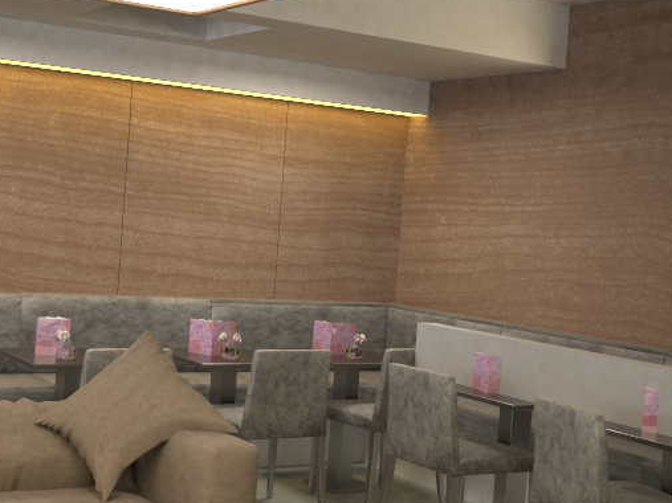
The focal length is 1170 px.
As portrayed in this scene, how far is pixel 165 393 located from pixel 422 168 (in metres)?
3.56

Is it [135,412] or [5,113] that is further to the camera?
[5,113]

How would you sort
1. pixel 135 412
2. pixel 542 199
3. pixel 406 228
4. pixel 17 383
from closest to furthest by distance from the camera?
pixel 135 412, pixel 17 383, pixel 542 199, pixel 406 228

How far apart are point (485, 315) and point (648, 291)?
113cm

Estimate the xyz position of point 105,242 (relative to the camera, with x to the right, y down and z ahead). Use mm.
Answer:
(-1207, -45, 6069)

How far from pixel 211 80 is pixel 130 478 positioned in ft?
9.28

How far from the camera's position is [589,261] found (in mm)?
5858

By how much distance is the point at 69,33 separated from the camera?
18.7 feet

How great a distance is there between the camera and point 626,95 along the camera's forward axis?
5.70 metres

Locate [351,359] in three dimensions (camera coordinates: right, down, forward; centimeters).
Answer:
(7, 52, 571)

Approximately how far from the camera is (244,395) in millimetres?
5937

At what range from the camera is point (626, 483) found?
426 centimetres

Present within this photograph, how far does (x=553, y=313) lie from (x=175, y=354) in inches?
77.4

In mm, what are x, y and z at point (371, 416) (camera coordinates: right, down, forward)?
(160, 750, 5367)

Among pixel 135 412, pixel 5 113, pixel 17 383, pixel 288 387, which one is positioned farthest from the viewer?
pixel 5 113

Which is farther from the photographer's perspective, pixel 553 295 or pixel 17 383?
pixel 553 295

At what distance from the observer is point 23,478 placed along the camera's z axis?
362 cm

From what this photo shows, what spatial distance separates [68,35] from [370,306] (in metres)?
2.36

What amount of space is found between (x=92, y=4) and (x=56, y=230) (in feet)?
4.54

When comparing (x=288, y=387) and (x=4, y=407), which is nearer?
(x=4, y=407)

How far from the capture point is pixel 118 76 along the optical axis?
6.01 metres

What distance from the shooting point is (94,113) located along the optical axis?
5.99 meters

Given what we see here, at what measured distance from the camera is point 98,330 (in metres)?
5.89
